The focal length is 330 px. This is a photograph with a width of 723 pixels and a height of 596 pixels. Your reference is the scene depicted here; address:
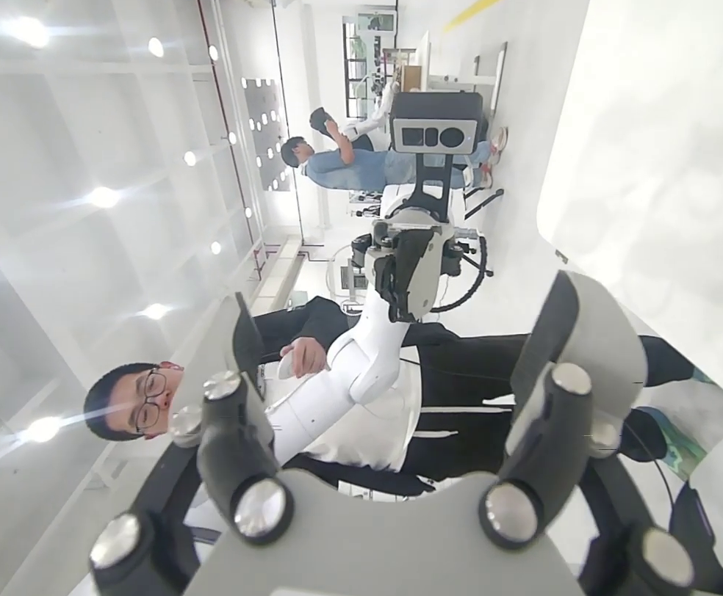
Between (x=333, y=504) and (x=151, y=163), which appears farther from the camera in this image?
(x=151, y=163)

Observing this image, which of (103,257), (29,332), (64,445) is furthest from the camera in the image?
(103,257)

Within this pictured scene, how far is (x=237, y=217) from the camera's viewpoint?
6707mm

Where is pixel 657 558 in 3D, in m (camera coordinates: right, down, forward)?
(0.055, 0.048, 0.059)

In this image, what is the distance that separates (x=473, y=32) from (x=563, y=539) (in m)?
3.81

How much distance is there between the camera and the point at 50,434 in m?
3.78

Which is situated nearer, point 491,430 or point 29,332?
point 491,430

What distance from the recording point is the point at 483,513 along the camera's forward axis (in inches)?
2.26

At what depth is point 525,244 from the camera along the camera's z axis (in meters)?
1.96

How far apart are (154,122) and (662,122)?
5949mm

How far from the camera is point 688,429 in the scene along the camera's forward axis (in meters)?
0.94

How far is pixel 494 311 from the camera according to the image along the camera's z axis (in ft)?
8.24

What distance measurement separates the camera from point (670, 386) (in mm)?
987

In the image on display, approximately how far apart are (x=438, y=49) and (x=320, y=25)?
8.761ft

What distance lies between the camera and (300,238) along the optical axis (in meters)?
7.13

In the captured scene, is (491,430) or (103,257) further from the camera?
(103,257)

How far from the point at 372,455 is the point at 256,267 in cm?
684.5

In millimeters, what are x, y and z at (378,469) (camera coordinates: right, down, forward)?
(43, 392, 778)

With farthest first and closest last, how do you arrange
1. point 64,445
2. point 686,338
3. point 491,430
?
point 64,445, point 491,430, point 686,338

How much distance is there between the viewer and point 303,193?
6.78 metres

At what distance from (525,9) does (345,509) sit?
279.0cm

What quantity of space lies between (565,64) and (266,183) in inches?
248.58

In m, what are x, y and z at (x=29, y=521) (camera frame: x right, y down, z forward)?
(-3.189, 2.145, 3.608)
